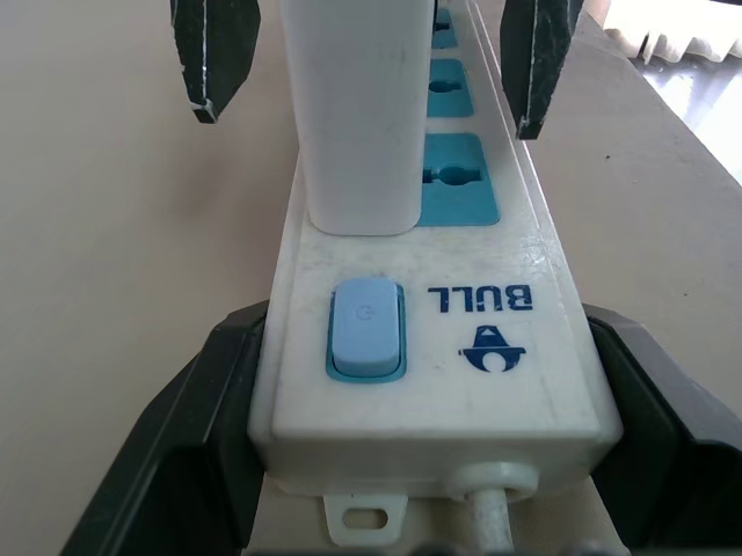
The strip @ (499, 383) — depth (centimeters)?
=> About 7.1 cm.
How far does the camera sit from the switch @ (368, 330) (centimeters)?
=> Roughly 7.4 cm from the viewpoint.
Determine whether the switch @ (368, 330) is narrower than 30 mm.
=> yes
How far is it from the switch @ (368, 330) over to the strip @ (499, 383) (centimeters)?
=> About 2.2 cm apart.
